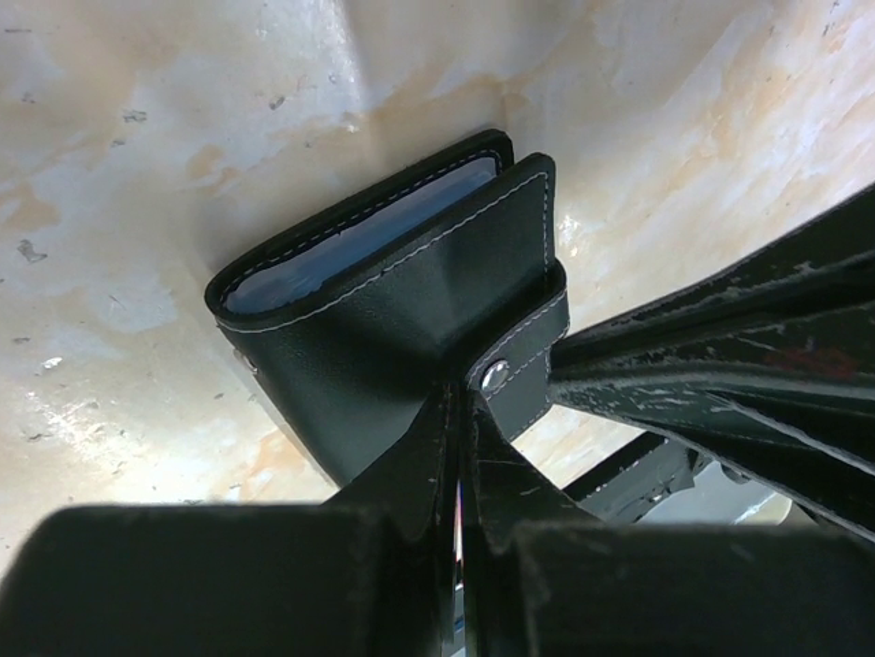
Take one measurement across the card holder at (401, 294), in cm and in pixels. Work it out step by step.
True span ≈ 7.3 cm
Edges: (270, 398), (554, 256)
Span in pixels = √((554 - 270)² + (398 - 256)²) = 318 px
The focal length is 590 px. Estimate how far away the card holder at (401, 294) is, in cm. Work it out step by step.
Depth = focal length · true span / span in pixels = 590 · 7.3 / 318 = 13.5 cm
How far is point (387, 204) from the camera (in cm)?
12.3
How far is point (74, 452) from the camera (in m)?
0.127
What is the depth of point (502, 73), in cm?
12.2
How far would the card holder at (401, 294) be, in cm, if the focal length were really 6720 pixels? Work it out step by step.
Depth = focal length · true span / span in pixels = 6720 · 7.3 / 318 = 154.3 cm
